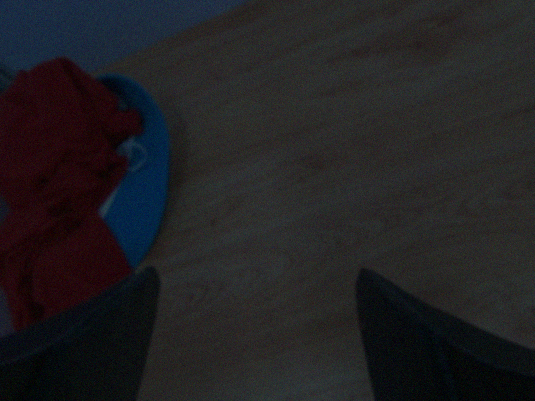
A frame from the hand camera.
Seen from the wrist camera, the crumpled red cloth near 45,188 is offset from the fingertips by 21 cm to the left.
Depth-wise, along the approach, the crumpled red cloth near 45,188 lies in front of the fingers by 20 cm.
